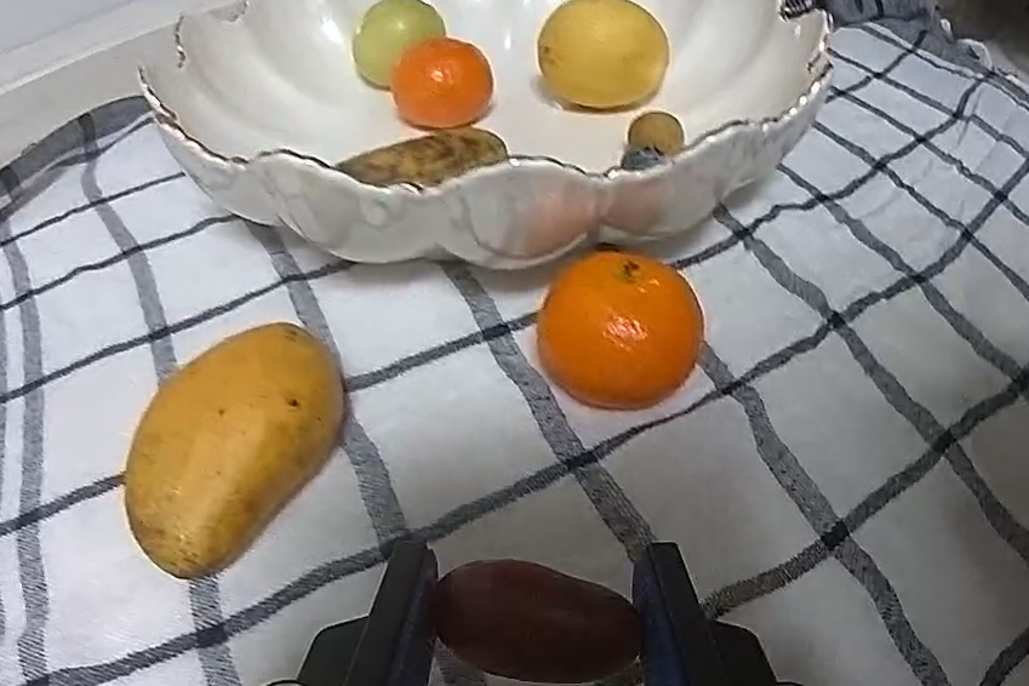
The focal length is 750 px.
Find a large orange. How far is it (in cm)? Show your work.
Pixel: (619, 331)
Endpoints: (537, 311), (701, 352)
Apparent size = √((701 − 537)² + (352 − 311)²) = 169 px
Physical size ≈ 4.8 cm
Distance = focal length × physical size / apparent size = 750 × 4.8 / 169 = 21.3 cm
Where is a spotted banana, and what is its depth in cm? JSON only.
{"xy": [429, 155], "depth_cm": 24.8}
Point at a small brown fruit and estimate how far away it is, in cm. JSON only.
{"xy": [653, 131], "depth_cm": 28.9}
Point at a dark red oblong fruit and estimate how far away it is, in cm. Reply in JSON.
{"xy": [538, 622], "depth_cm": 10.6}
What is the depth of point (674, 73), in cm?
34.9
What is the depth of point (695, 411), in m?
0.217
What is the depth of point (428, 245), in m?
0.223
